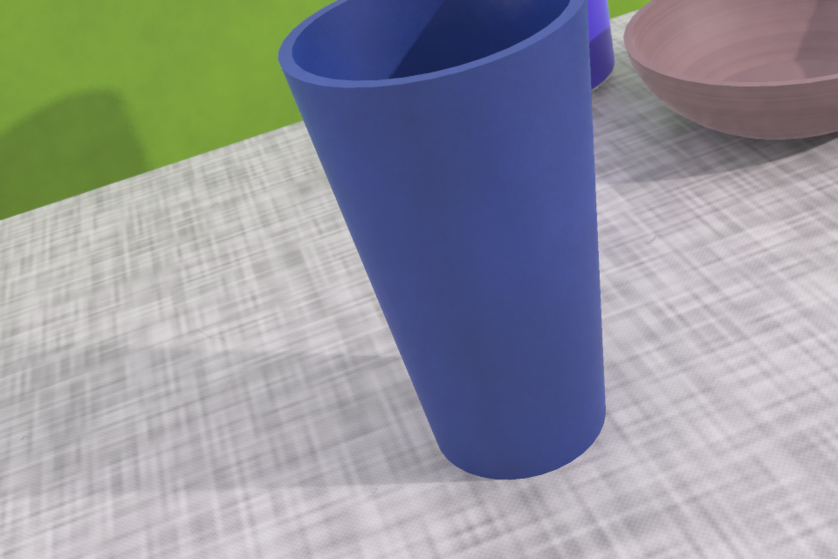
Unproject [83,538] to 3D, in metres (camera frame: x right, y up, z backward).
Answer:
(-0.089, -0.069, -0.280)

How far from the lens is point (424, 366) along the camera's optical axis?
0.811 feet

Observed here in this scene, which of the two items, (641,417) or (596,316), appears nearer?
(596,316)

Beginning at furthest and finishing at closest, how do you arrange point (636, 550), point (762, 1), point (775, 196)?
point (762, 1) > point (775, 196) > point (636, 550)

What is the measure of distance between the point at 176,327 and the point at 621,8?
47.1 cm

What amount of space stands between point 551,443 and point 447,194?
3.09 inches

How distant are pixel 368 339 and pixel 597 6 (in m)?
0.18

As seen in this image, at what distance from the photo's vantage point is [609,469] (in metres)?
0.26

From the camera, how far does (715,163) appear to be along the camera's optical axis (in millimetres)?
367

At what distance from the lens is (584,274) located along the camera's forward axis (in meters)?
0.24

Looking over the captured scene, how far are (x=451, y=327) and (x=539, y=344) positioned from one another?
0.02m

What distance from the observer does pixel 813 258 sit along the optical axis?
31.0cm

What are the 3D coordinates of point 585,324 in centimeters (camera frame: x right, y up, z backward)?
(3.9, -1.0, -24.4)

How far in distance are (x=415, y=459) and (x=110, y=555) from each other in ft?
0.27

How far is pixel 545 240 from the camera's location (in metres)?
0.22

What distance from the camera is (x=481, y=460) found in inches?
10.28

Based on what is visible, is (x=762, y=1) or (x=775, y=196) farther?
(x=762, y=1)

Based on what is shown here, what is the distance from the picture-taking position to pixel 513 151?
8.11 inches

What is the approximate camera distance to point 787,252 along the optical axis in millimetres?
315

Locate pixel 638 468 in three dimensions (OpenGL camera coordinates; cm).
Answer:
(5.4, -4.6, -25.6)

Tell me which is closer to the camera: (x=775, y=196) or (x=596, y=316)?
(x=596, y=316)

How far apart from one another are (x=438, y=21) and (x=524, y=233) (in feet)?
0.21

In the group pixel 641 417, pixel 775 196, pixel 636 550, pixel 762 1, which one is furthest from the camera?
pixel 762 1
